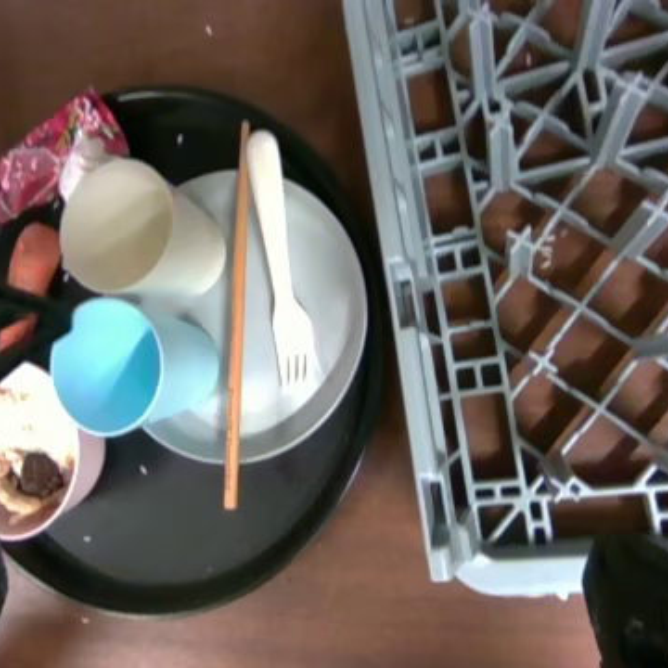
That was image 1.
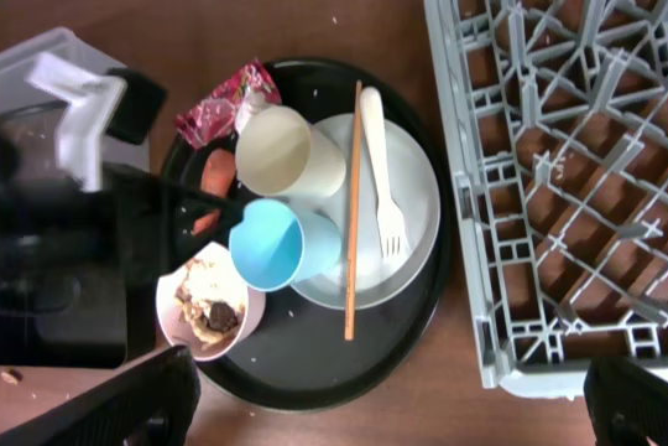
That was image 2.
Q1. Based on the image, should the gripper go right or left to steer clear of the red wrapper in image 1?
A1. Right

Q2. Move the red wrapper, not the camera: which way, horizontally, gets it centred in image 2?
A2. Right

